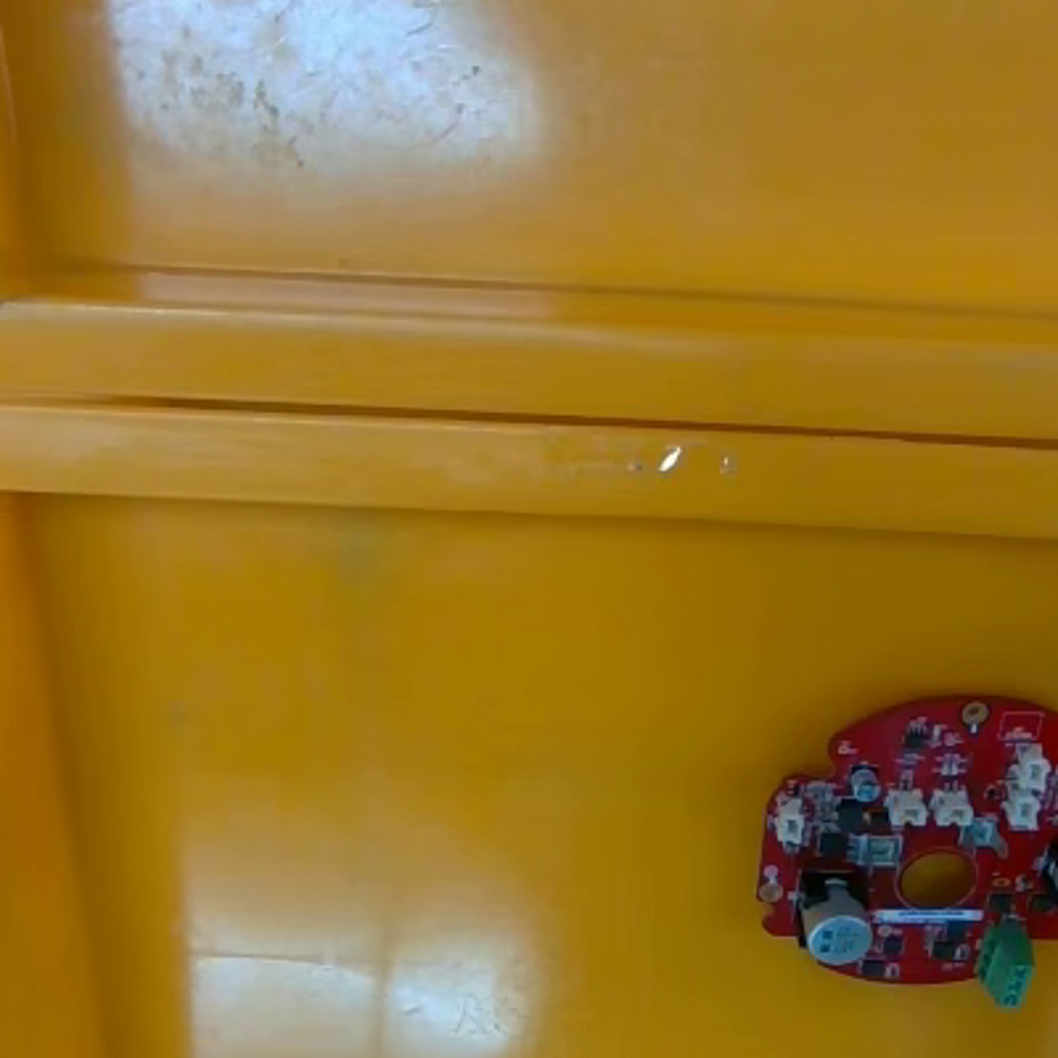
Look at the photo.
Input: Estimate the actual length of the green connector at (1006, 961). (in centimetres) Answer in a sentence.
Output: The actual length of the green connector at (1006, 961) is close to 2.2 centimetres.
